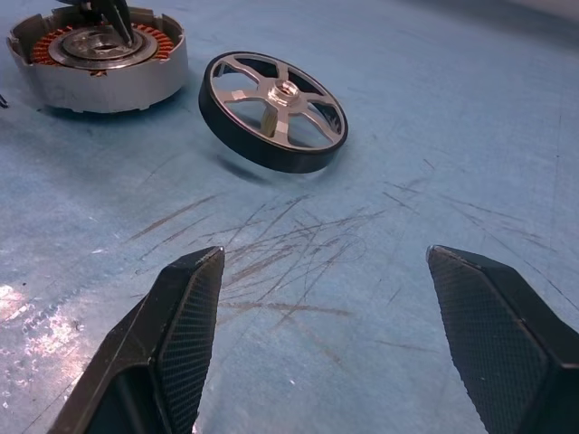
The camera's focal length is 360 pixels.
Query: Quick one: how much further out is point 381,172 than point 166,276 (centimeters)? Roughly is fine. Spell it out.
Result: Thirteen centimetres
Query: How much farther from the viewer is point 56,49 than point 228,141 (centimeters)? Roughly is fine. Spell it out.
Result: Three centimetres
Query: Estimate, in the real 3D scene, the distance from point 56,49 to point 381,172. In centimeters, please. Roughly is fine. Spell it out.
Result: Twenty centimetres
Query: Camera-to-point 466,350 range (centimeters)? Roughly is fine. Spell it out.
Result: Eight centimetres
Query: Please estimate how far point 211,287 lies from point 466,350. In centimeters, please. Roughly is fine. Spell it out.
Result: Six centimetres
